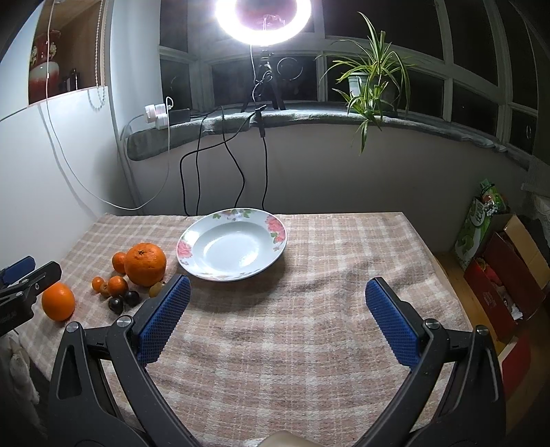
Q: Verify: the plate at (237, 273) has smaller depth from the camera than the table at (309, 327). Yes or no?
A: no
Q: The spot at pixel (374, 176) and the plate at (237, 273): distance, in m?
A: approximately 0.429 meters
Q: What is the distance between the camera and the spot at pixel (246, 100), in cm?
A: approximately 54.4 centimeters
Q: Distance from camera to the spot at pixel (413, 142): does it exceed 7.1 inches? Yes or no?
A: yes
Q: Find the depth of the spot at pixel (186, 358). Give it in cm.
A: approximately 18.5 centimeters
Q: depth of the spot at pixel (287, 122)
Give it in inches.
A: approximately 18.2 inches
